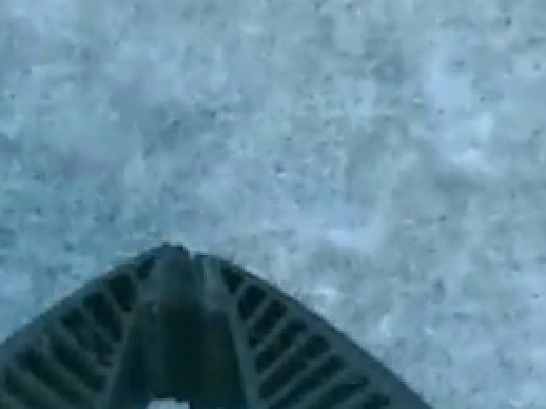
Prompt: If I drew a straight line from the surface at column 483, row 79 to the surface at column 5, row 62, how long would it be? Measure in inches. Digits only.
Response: 2.8

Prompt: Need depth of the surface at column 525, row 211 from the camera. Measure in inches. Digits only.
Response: 5.4

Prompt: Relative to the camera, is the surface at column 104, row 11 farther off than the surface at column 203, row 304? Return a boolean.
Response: True

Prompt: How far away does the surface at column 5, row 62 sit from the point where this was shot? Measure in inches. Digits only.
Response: 5.6

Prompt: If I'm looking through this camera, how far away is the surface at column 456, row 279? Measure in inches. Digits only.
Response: 5.4

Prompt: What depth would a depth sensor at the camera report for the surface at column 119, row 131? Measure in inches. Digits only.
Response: 5.6

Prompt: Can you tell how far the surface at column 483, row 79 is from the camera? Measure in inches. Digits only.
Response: 5.5

